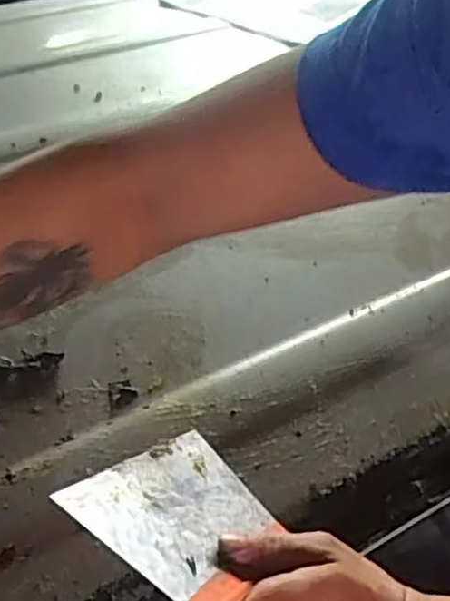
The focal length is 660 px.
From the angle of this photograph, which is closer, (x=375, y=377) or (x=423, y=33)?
(x=423, y=33)

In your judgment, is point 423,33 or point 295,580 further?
point 295,580

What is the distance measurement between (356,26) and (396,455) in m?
0.33

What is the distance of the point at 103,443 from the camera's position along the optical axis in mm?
467

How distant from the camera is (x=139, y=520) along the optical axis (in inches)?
14.41

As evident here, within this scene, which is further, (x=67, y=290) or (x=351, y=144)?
(x=67, y=290)

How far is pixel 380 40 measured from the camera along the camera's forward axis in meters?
0.24

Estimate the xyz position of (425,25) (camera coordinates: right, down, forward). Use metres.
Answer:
(0.070, -0.096, 0.226)

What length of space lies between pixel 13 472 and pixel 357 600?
231 mm

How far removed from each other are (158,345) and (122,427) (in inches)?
3.04

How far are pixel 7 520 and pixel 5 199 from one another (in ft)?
0.71

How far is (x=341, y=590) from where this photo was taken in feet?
1.20

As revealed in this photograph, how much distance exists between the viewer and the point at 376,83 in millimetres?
243

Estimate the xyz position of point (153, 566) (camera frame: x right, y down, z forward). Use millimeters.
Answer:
(-36, 133, 345)

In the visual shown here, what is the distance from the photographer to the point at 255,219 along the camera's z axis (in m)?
0.31

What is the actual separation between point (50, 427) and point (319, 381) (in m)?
0.20

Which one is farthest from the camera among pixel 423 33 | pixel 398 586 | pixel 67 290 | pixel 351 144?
pixel 398 586

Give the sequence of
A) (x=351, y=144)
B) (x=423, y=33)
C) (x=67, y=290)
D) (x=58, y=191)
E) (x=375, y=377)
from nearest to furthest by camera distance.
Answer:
(x=423, y=33), (x=351, y=144), (x=58, y=191), (x=67, y=290), (x=375, y=377)

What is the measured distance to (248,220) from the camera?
314 mm

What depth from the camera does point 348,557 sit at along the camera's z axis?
386 mm

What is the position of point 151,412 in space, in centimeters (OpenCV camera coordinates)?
(-5.3, 8.0, 48.5)

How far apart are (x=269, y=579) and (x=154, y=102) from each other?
589 mm

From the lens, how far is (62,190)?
317mm
